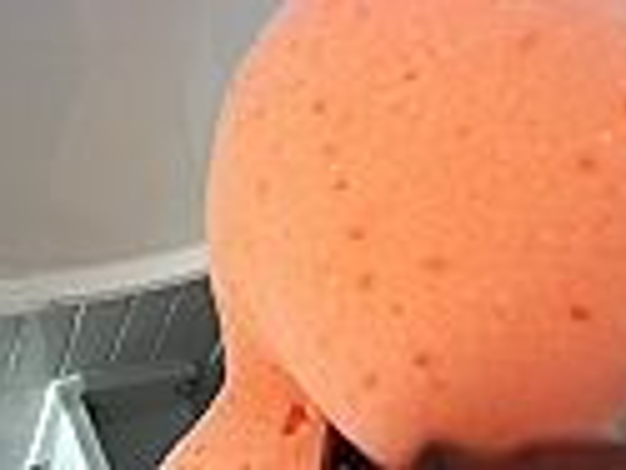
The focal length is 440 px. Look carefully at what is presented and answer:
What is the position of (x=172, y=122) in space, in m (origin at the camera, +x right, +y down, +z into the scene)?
(-0.074, -0.059, 0.228)

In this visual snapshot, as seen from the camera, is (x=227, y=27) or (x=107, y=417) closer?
(x=227, y=27)

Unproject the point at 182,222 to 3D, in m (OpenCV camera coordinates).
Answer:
(-0.077, -0.007, 0.257)

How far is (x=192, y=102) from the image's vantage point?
0.228m

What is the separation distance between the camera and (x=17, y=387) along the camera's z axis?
658mm

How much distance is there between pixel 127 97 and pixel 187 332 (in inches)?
27.50

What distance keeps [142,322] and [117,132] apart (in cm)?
59.9

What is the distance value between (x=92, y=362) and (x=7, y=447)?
213 mm

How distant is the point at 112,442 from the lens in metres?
0.794

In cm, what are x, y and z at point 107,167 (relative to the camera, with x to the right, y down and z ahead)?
(-10.6, -3.5, 22.2)

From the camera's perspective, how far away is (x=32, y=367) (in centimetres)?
65.2

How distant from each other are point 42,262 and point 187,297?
0.567m

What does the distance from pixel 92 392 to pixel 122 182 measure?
0.635m

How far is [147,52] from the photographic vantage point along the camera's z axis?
209 millimetres

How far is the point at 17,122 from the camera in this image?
19.5 cm

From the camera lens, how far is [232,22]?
217 millimetres

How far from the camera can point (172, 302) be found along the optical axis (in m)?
0.760

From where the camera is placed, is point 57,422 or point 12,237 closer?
point 12,237

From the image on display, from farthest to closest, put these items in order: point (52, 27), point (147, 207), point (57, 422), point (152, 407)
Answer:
point (152, 407) > point (57, 422) > point (147, 207) > point (52, 27)

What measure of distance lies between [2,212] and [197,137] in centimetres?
10.2

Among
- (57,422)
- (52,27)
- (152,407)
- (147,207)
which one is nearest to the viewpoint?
(52,27)

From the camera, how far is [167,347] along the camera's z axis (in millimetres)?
836

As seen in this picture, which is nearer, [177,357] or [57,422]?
[57,422]
